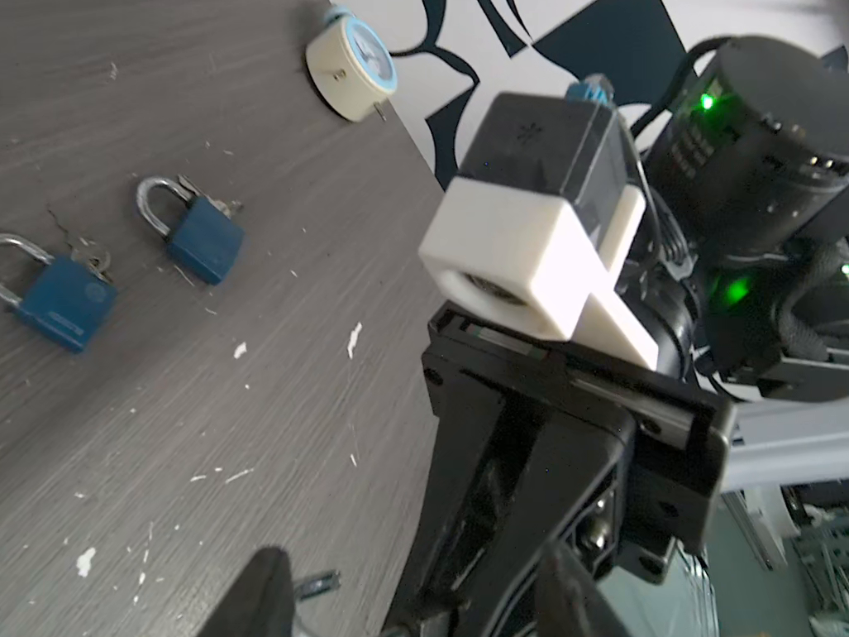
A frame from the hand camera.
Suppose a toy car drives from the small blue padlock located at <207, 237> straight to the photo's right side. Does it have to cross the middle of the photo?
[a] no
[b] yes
[b]
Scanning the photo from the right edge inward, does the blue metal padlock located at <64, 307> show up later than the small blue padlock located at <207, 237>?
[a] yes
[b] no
[a]
